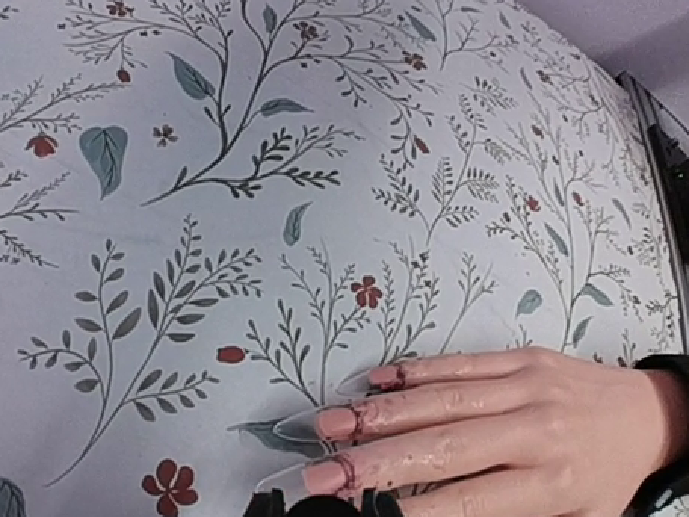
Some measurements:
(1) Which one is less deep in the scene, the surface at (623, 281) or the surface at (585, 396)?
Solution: the surface at (585, 396)
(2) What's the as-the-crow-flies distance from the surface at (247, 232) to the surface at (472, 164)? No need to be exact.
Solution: approximately 6 inches
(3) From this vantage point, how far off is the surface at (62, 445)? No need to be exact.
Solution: approximately 5 inches
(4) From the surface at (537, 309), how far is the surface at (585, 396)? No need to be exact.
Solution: approximately 3 inches
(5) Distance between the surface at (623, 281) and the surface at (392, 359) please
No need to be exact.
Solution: approximately 8 inches
